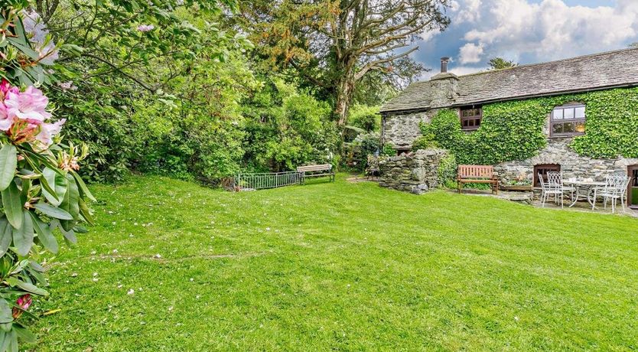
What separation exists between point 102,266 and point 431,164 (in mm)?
13084

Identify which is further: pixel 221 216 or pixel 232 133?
pixel 232 133

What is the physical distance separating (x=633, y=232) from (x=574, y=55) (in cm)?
1194

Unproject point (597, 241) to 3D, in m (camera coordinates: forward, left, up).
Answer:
(6.73, -6.56, -1.54)

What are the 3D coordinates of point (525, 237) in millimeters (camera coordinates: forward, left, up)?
(6746, -4894, -1456)

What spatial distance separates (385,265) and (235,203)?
517 centimetres

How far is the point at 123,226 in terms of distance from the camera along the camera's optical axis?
574 centimetres

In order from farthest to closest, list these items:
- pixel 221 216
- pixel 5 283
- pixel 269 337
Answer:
pixel 221 216 > pixel 269 337 > pixel 5 283

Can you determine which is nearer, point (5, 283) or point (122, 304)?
point (5, 283)

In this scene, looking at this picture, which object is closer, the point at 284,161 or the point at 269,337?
the point at 269,337

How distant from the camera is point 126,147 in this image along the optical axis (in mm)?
9227

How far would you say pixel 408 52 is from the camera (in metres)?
20.6

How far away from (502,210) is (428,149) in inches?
243

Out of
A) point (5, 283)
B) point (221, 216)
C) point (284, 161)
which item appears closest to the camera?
point (5, 283)

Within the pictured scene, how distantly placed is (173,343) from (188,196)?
6.42 meters

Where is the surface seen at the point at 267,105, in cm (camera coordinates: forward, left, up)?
(1684, 305, 413)

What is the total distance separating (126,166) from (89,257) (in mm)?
7072

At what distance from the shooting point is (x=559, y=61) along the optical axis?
49.9 feet

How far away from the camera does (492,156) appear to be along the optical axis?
590 inches

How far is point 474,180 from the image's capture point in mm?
12852

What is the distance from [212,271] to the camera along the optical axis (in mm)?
4207

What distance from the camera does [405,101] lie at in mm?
18844

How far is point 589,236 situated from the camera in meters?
7.09
